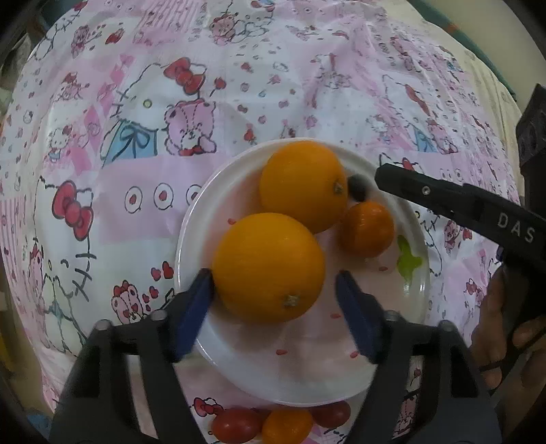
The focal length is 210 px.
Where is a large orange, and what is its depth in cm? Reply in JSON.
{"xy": [302, 181], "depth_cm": 11.5}
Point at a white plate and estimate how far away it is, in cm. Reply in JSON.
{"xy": [321, 367], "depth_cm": 12.2}
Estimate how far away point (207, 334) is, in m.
0.104
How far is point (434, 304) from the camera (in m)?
0.154
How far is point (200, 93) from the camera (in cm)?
15.2
